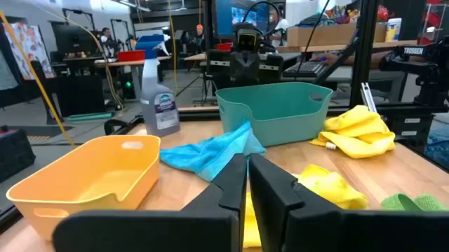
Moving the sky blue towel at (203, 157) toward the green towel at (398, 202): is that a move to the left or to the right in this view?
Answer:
right
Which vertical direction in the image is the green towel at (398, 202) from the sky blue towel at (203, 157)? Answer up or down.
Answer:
down
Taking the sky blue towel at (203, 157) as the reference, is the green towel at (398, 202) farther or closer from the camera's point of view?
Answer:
closer
